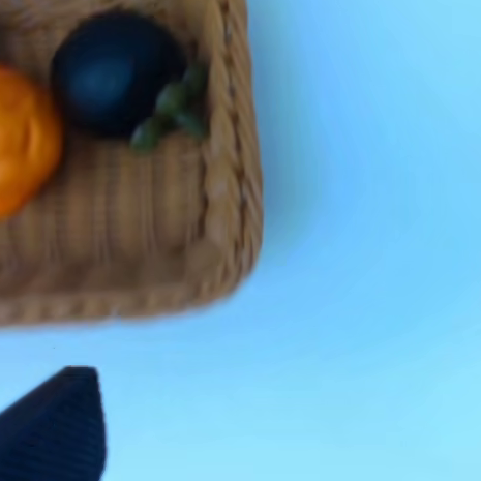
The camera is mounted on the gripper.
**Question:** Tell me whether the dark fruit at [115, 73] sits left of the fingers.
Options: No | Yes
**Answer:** Yes

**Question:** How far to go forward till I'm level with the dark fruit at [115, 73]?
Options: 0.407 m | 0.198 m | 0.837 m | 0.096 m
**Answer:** 0.198 m

